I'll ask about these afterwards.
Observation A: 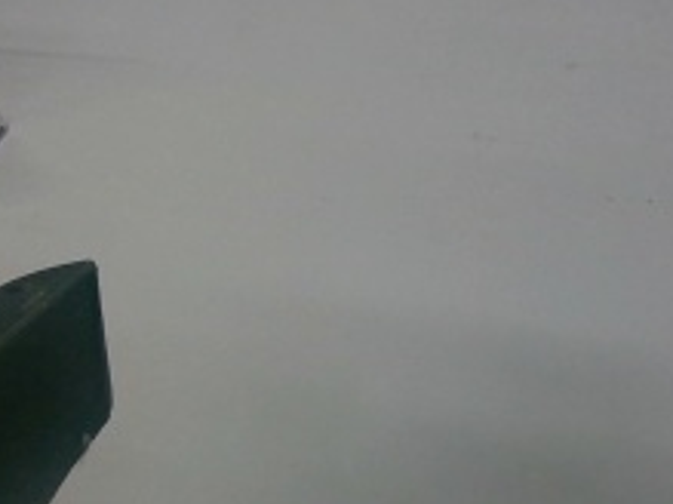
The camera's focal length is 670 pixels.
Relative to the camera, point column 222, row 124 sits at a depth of 26.6 cm.
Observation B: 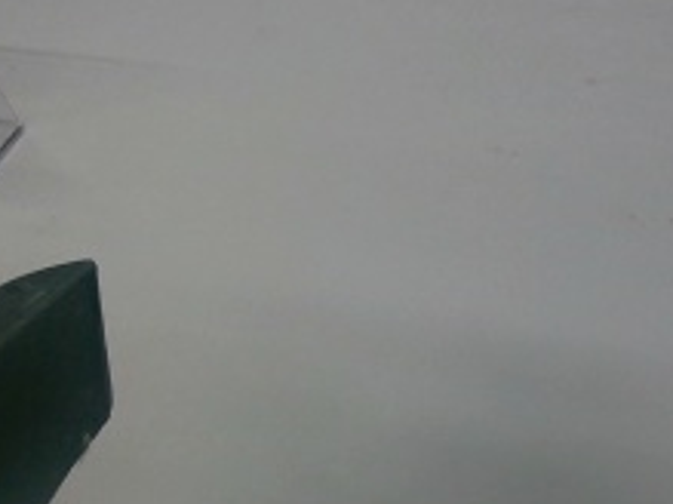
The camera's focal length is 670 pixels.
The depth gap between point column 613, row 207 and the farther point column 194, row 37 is 9.1 cm.
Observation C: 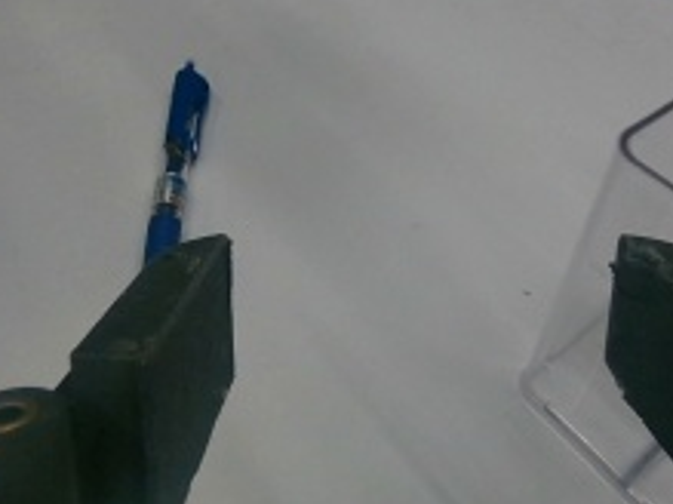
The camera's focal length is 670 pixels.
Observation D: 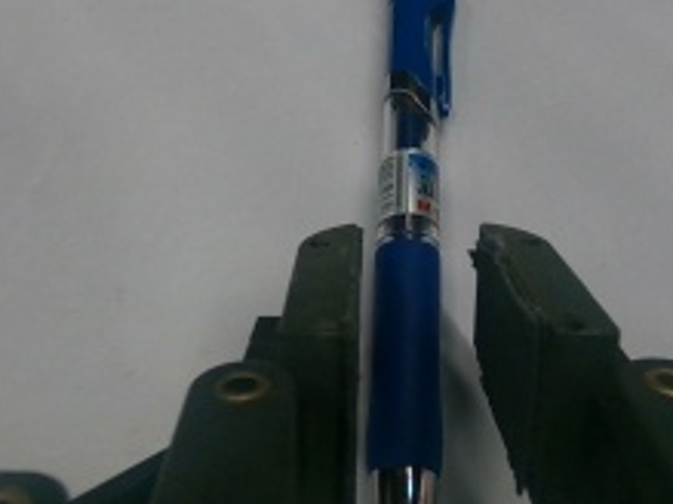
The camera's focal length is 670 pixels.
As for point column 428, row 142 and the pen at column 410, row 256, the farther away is point column 428, row 142.
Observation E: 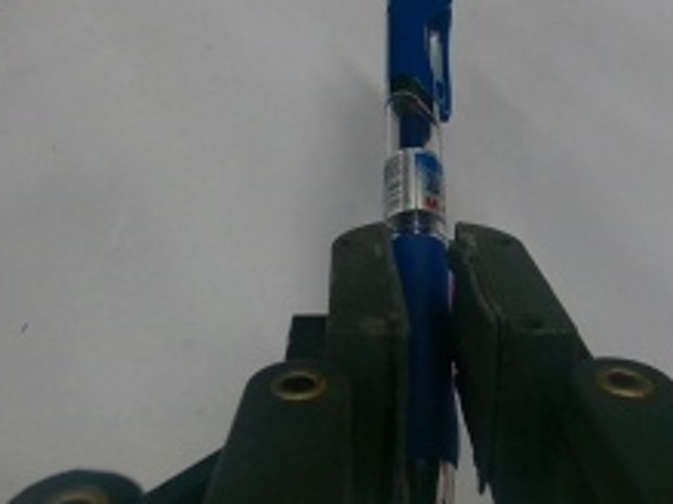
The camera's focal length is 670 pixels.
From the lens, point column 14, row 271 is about 16.9 cm away.
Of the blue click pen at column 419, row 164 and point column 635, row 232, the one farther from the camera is point column 635, row 232.
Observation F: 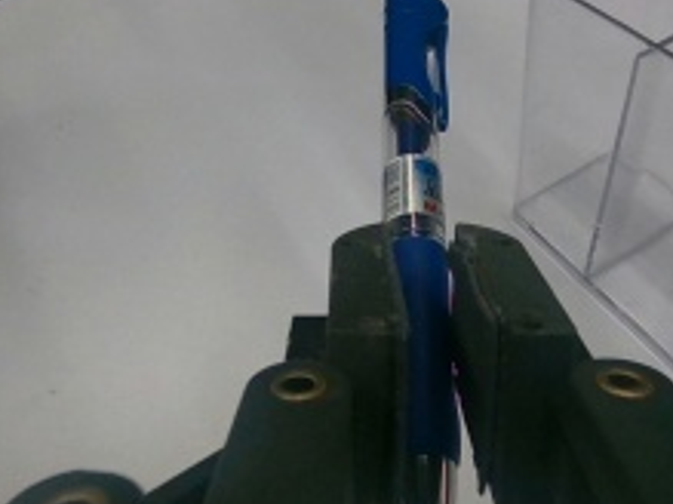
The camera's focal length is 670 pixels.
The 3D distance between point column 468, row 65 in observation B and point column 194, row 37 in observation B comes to 12.7 cm.
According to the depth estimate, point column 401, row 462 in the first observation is 17.5 cm from the camera.
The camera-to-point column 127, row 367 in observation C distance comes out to 6.5 cm.
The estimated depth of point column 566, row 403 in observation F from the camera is 6.9 cm.
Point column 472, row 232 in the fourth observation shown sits 11.2 cm from the camera.
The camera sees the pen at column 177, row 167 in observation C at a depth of 26.5 cm.
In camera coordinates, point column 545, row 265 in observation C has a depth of 23.9 cm.
